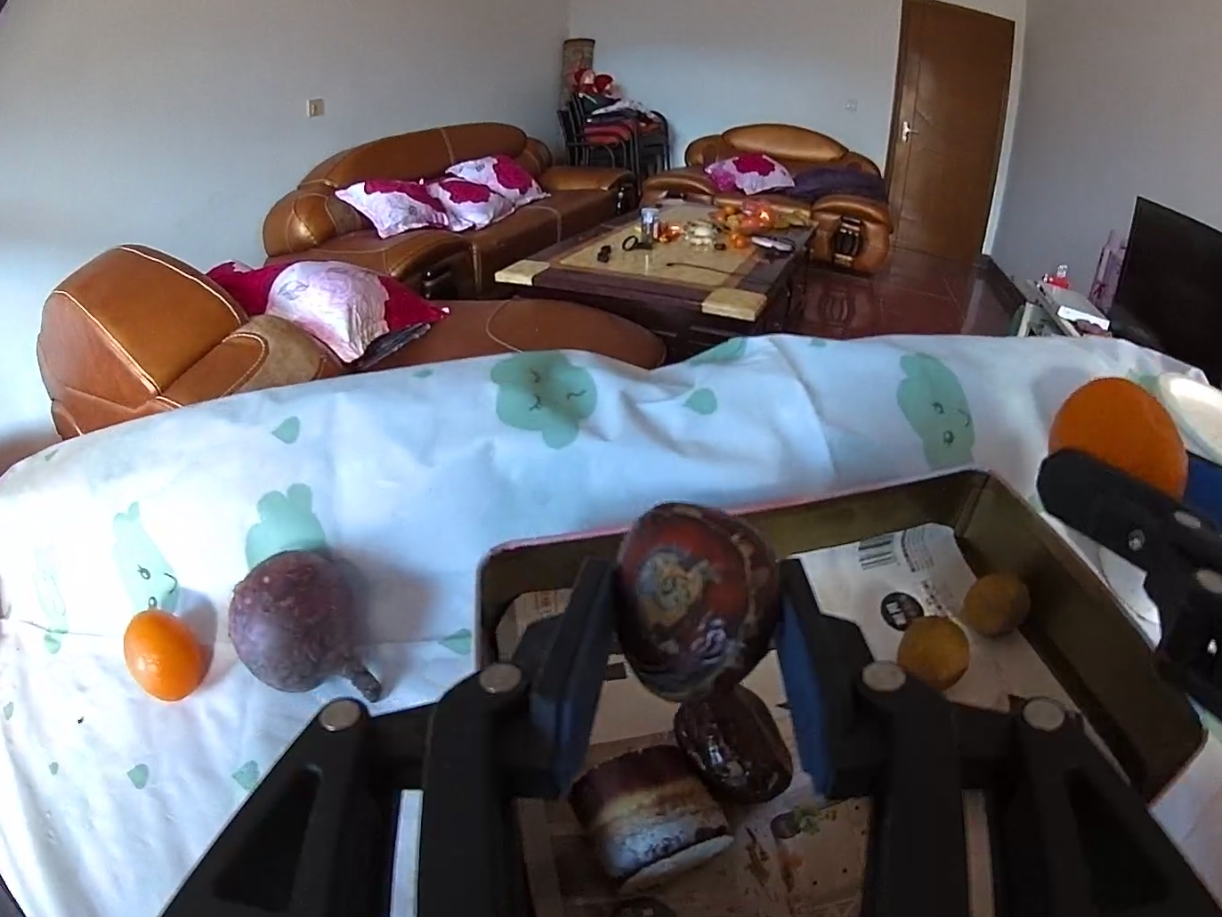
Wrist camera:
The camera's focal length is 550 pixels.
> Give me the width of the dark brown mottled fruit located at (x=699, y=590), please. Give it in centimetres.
3.1 cm.
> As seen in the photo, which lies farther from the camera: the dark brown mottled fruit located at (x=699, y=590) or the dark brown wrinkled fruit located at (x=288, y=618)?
The dark brown wrinkled fruit.
